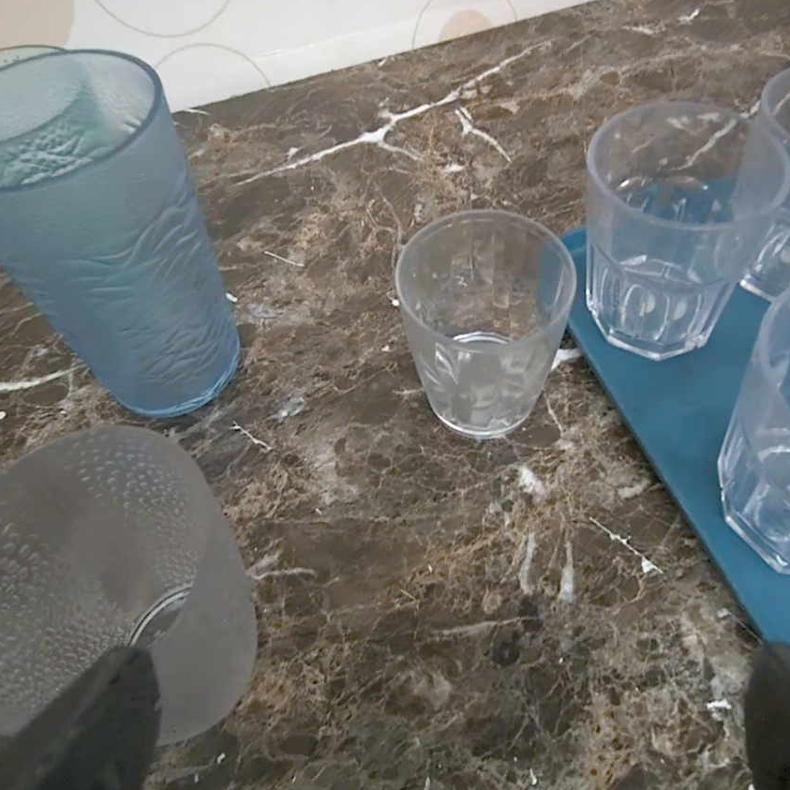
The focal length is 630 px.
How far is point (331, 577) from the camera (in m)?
0.26
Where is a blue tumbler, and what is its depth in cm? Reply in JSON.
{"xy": [44, 144], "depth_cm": 25.7}
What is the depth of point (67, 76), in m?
0.25
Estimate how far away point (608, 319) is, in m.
0.32
